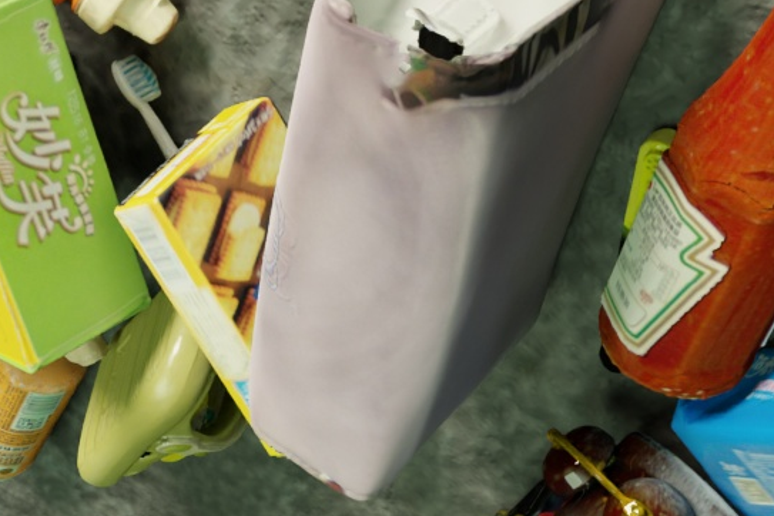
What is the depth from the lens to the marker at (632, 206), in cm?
51.2
